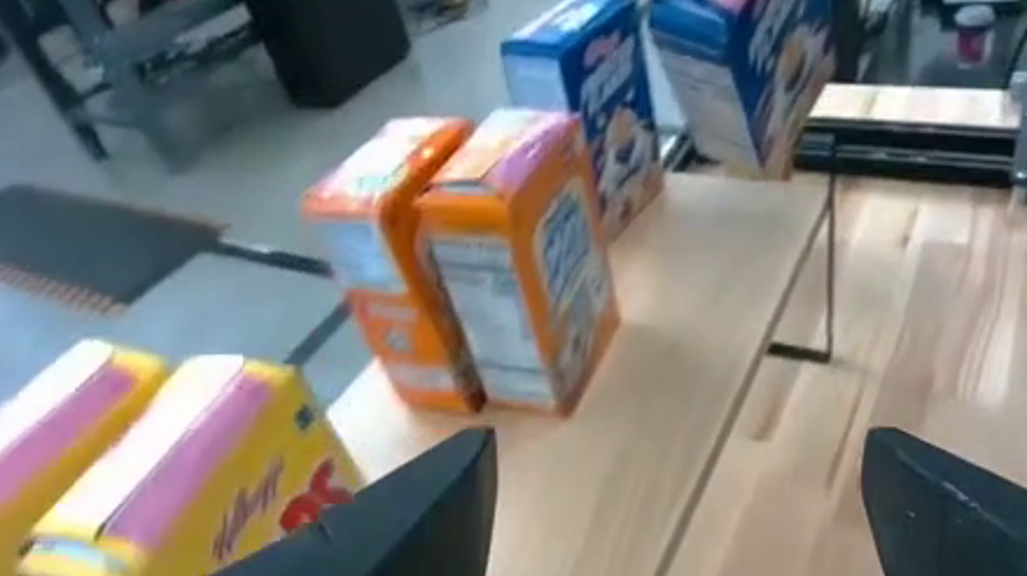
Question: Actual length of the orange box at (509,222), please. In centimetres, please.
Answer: I'd put the orange box at (509,222) at 13.2 cm.

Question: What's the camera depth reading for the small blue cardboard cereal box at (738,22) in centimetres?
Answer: Roughly 27.4 cm.

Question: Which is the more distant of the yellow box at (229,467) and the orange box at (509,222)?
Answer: the orange box

